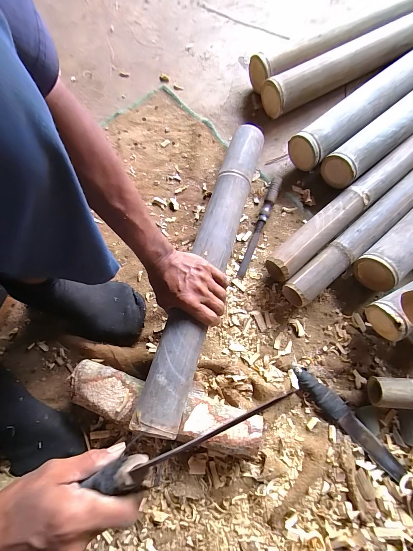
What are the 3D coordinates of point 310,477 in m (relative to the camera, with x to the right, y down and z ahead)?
(0.179, 0.347, 0.414)

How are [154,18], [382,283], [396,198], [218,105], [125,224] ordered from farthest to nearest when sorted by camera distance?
[154,18]
[218,105]
[396,198]
[382,283]
[125,224]

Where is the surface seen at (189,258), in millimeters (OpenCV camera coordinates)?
(-27, -24, 433)

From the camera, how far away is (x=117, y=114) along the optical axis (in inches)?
26.50

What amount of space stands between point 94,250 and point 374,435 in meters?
0.550

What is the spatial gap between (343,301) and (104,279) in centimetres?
45.6

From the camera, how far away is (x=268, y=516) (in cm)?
39.8

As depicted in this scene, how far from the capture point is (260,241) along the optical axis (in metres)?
0.572

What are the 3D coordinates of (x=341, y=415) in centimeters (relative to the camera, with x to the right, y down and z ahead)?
(24.5, 25.5, 44.8)

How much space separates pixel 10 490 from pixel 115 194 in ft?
1.082

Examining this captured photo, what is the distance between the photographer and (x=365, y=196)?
544 millimetres

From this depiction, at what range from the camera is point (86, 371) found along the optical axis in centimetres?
42.8

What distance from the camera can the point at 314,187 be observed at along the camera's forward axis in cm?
61.9

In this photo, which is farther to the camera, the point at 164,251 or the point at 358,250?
the point at 358,250

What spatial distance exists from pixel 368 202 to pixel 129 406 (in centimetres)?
60.1

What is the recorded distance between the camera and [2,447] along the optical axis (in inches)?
16.77

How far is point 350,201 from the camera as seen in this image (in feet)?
1.769

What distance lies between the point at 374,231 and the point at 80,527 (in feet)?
2.014

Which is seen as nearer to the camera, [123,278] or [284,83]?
[123,278]

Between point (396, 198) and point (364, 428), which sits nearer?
point (364, 428)

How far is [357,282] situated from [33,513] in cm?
59.7

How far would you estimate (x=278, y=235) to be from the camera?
58.0 cm

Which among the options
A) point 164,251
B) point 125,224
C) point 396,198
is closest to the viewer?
point 125,224
